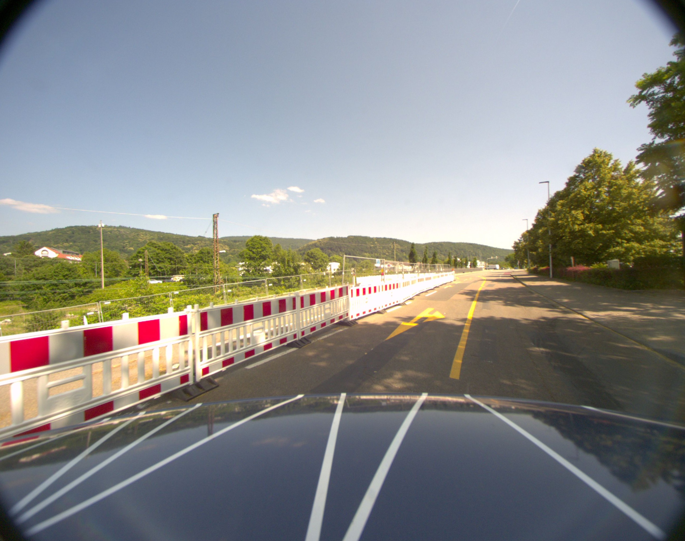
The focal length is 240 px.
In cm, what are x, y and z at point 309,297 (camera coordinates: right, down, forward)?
(-323, 228, 2226)

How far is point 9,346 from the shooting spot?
46.3 ft

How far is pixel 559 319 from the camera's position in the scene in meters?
7.88

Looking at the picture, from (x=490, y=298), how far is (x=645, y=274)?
6.86 metres

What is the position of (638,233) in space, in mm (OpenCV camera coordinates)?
(26837, -3567, 21887)

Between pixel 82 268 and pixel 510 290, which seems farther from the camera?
pixel 82 268

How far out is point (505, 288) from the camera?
1802 centimetres

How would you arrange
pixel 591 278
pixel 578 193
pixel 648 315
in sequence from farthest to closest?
pixel 578 193 > pixel 591 278 > pixel 648 315

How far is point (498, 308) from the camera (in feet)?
32.5

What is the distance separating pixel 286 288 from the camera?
92.3 feet

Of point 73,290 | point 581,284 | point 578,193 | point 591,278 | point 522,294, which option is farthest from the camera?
point 73,290

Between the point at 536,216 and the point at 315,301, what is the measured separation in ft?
140

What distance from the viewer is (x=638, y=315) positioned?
7507mm

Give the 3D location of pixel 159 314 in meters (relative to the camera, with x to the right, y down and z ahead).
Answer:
(-14.96, 3.38, 19.56)

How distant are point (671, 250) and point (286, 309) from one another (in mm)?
31152

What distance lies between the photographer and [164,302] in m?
20.2

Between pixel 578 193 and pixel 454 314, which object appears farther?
pixel 578 193

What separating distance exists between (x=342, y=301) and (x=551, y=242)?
2596 cm

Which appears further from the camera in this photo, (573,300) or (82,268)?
(82,268)

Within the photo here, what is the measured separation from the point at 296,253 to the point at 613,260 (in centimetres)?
2897

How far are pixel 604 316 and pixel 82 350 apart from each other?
479 inches

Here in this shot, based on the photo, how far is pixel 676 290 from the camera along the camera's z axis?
1096 cm

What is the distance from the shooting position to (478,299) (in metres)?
12.8
